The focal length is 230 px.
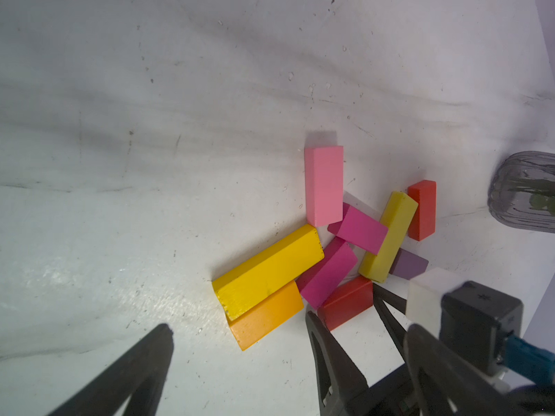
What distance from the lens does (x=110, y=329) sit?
0.525 ft

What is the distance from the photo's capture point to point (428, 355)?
78 mm

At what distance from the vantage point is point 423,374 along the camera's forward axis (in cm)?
8.2

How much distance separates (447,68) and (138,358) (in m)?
0.323

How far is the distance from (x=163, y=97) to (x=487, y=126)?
365mm

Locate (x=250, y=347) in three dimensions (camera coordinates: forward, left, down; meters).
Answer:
(0.208, 0.023, 0.114)

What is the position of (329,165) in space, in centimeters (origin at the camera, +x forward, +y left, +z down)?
(18.1, -4.1, -3.2)

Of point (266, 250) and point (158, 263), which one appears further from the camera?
point (266, 250)

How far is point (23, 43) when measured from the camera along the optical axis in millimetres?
116

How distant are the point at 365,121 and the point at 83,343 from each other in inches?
10.07

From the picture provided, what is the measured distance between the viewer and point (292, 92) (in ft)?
0.561

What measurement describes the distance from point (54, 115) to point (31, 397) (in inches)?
6.19

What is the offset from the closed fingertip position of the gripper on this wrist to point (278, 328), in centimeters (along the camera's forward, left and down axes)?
(12.0, 0.4, 5.4)

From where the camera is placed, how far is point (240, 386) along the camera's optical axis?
0.699 ft

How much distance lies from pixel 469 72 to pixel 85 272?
383 mm

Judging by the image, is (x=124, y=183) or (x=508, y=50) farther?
(x=508, y=50)

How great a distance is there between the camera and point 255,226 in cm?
18.4

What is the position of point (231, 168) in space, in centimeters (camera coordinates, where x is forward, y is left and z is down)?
(16.6, 3.2, -2.6)

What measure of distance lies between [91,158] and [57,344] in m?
0.108

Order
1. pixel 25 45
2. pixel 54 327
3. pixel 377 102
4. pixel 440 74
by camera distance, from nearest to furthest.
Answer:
pixel 25 45 → pixel 54 327 → pixel 377 102 → pixel 440 74

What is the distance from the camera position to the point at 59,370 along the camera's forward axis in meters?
0.154

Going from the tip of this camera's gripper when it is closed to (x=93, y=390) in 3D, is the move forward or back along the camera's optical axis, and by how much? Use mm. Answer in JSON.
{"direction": "back", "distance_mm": 29}

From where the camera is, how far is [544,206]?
0.273 meters

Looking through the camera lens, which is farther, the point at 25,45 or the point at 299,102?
the point at 299,102

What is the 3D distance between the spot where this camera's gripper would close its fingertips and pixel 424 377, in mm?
50

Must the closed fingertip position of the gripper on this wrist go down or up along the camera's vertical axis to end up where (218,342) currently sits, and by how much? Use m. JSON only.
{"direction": "down", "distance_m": 0.053}

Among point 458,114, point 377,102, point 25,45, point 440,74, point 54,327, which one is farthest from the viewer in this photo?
point 458,114
